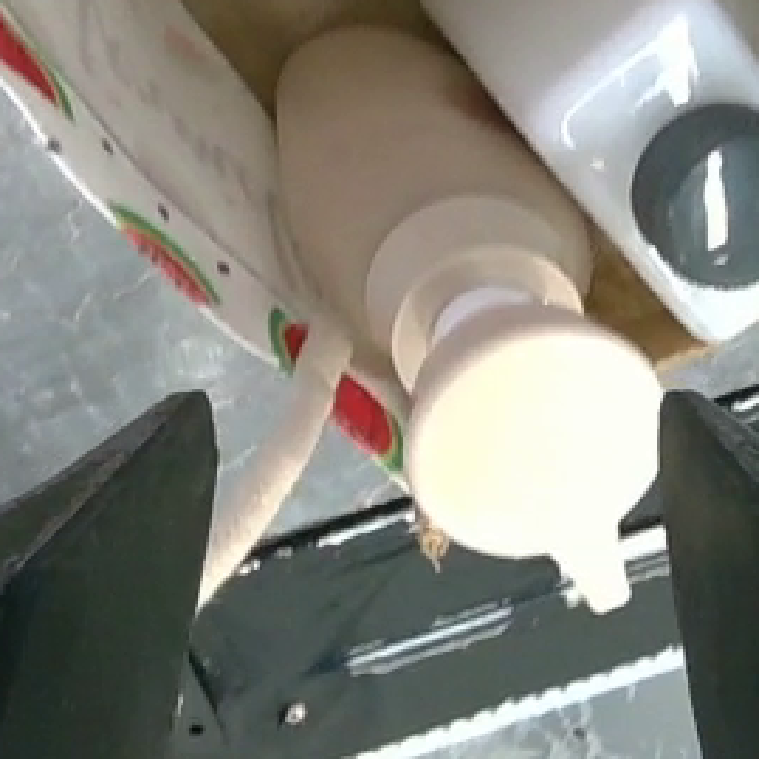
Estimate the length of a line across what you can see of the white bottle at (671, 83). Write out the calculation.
Real size: about 4.5 cm
Opposite edges: (560, 176), (736, 30)
Size in the image = sqrt((736 - 560)^2 + (176 - 30)^2) = 229 px
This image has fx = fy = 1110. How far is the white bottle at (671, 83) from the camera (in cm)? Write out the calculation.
Depth = focal length * real size / size in the image = 1110 * 4.5 / 229 = 21.8 cm
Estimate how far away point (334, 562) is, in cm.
44.4
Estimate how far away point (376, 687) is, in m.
0.47
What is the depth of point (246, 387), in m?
0.41
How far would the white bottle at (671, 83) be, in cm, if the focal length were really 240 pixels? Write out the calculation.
Depth = focal length * real size / size in the image = 240 * 4.5 / 229 = 4.7 cm
